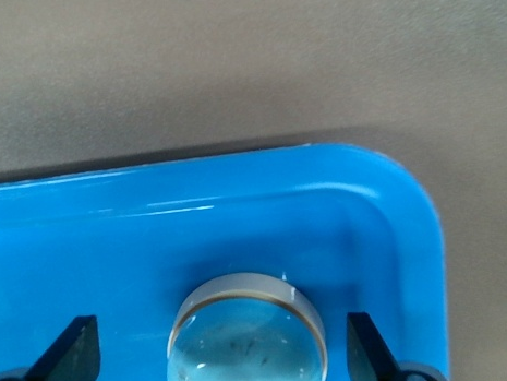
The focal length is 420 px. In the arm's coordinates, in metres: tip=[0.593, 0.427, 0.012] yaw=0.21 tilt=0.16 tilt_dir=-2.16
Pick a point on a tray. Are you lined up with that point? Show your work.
Tray: at (1, 261)
Going straight down, the gripper lands at: (222, 321)
Gap right in the image ≈ -0.098 m
Gap up in the image ≈ 0.016 m
Image right, in the arm's axes = (cos(yaw), sin(yaw)) = (cos(0.21), sin(0.21)) = (0.978, 0.208)
Image up, in the arm's axes = (-sin(yaw), cos(yaw)) = (-0.208, 0.978)
Move = gap right × image right + gap up × image up = -0.098 × (0.978, 0.208) + 0.016 × (-0.208, 0.978) = (-0.099, -0.005) m
Goal = tip + move = (0.593, 0.427) + (-0.099, -0.005) = (0.494, 0.422) m
Distance to move = √((-0.099)² + (-0.005)²) = 0.099 m
Lined up (within 0.02 m)? 0.099 ≥ 0.02, so no
